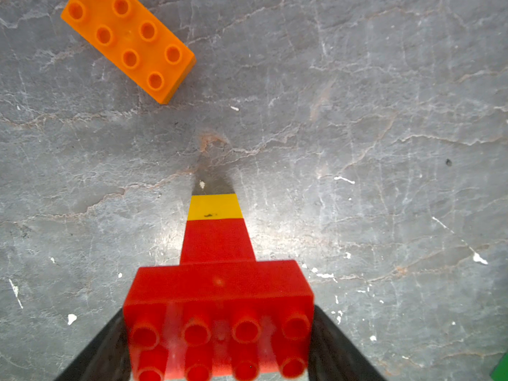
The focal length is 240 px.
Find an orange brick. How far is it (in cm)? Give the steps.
Position in the image: (127, 32)
Edges: (106, 57), (148, 11)
Size in pixels = sqrt((148 - 106)^2 + (57 - 11)^2) = 62 px
Real size: about 3.2 cm
Depth = focal length * real size / size in pixels = 240 * 3.2 / 62 = 12.4 cm
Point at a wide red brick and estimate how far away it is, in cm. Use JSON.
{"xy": [217, 286], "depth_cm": 8.8}
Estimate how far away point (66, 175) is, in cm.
16.2
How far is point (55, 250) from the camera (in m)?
0.176
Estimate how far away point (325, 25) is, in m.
0.145
